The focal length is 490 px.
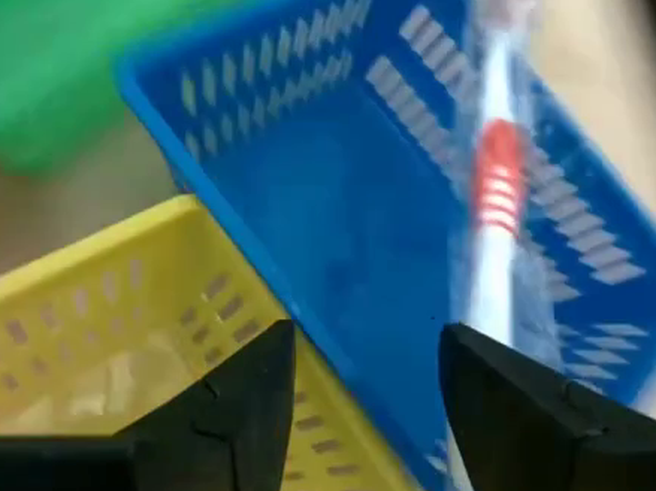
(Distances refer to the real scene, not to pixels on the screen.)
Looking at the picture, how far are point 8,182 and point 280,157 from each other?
91 mm

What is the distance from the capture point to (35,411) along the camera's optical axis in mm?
138

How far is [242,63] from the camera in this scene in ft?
0.497

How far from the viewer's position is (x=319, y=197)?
0.187m

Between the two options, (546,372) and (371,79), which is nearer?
(546,372)

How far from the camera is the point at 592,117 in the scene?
24.6 cm

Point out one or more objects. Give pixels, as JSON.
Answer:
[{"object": "clear wrapper", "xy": [492, 209]}]

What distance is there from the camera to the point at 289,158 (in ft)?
0.614

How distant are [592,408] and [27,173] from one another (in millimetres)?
165

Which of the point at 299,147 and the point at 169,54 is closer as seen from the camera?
the point at 169,54

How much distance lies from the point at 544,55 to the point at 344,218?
0.147 m

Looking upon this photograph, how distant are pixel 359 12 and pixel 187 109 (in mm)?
74

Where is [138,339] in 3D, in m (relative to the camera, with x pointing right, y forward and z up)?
(-0.060, 0.151, -0.030)

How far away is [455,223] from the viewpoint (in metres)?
0.197

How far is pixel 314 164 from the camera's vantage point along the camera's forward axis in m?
0.190

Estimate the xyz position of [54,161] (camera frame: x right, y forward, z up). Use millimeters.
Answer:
(-89, 156, 27)

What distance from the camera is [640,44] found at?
27.6 cm

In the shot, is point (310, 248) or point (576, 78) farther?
point (576, 78)
